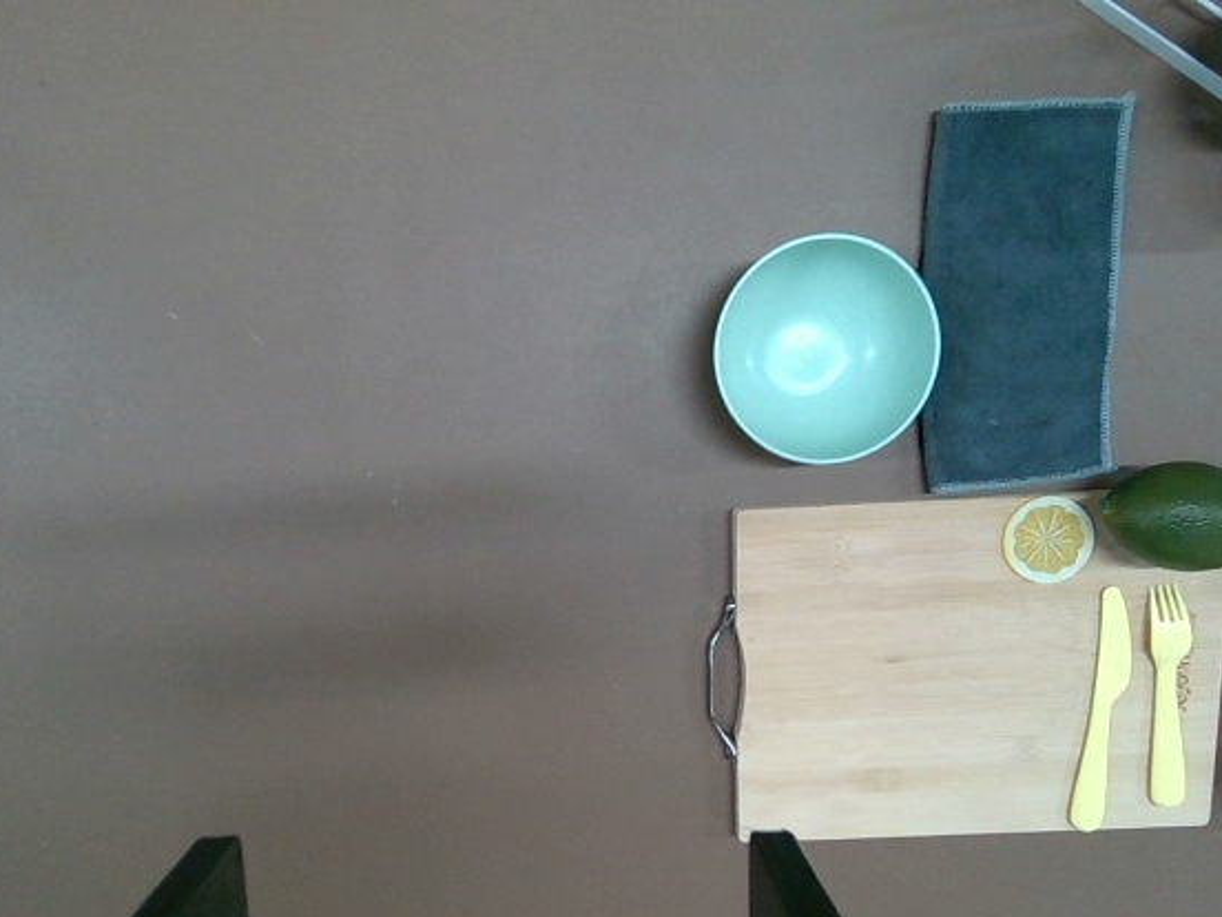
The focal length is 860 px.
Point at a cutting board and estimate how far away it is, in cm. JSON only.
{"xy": [917, 681], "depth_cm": 57.8}
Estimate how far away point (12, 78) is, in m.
0.53
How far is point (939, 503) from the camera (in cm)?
55.9
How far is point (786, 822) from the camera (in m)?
0.60
